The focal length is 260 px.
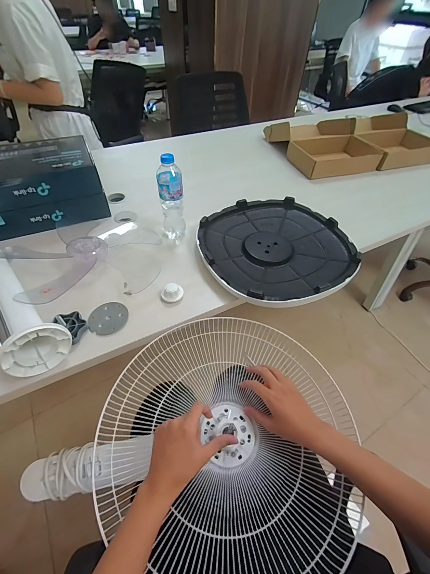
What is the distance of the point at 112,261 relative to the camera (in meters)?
0.648

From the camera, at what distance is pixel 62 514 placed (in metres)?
0.931

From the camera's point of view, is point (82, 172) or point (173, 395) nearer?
point (173, 395)

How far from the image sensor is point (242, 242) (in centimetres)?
71.5

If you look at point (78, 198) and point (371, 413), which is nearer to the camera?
point (78, 198)

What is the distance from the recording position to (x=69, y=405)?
114.3 centimetres

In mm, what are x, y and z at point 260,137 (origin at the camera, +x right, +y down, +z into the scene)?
(224, -737, 1279)

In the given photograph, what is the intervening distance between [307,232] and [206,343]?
434 mm

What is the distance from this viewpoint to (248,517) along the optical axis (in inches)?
16.37

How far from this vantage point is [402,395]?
123.1 centimetres

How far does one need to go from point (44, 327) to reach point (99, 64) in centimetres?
218.4

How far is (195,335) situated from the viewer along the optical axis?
58.3 cm

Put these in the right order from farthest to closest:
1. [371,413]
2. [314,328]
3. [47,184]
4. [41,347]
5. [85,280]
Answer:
[314,328] > [371,413] > [47,184] > [85,280] > [41,347]

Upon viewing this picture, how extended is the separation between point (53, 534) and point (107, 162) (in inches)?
56.35

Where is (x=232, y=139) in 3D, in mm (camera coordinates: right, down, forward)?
(91, -764, 1340)

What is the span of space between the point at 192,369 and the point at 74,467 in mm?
300

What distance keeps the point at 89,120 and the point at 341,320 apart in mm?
1684

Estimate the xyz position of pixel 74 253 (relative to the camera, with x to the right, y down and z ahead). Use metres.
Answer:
(-0.334, -0.078, 0.615)

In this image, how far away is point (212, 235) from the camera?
72.8 centimetres

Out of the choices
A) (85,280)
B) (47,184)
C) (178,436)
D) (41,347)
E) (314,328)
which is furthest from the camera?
(314,328)

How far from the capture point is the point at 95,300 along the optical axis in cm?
58.4

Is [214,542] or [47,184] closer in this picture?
[214,542]

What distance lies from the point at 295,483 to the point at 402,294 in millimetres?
1627
